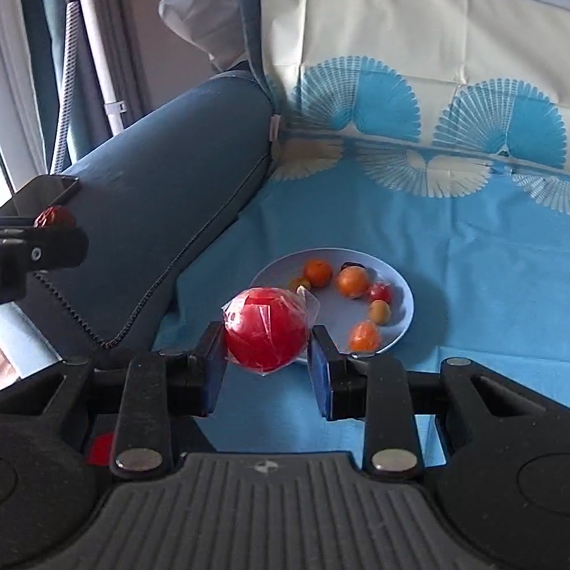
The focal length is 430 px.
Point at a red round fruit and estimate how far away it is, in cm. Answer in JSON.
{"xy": [267, 326], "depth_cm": 13.3}
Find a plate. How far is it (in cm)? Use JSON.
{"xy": [341, 314], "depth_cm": 49.8}
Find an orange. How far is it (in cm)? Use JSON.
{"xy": [318, 272], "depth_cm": 53.7}
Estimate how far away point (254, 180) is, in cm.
77.6
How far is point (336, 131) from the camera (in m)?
0.825
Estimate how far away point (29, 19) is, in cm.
83.5
